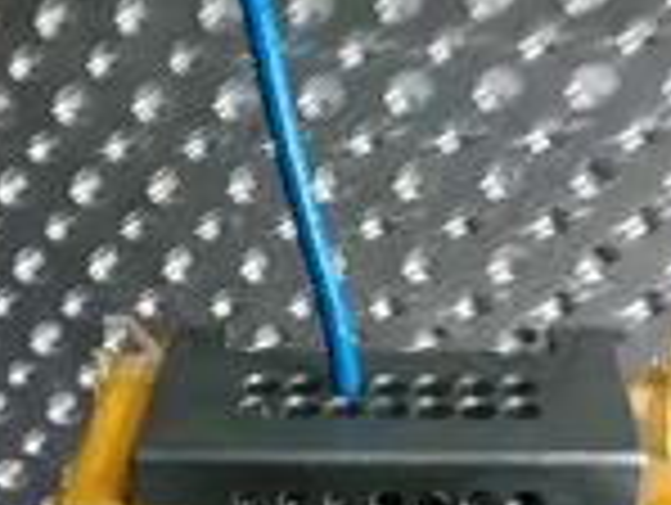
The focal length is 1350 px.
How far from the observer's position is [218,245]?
0.326 m

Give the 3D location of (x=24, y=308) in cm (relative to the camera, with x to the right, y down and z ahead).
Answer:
(-7.9, 1.4, 34.7)

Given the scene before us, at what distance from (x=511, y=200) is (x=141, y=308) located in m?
0.098

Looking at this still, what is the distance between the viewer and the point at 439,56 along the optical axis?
0.970 ft

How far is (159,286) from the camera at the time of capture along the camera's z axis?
0.335 meters

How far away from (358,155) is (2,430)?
0.129m

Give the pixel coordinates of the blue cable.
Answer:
(276, 87)

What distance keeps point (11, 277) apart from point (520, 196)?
13.1 centimetres

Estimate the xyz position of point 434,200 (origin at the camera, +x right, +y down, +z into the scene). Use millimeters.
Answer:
(22, -12, 306)

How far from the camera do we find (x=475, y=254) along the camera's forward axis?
12.12 inches

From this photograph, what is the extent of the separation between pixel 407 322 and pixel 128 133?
3.11 inches

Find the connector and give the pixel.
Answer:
[380, 417]

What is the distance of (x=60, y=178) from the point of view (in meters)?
0.331

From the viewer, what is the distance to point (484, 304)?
312 mm

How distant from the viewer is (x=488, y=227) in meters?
0.305

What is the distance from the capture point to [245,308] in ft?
1.083
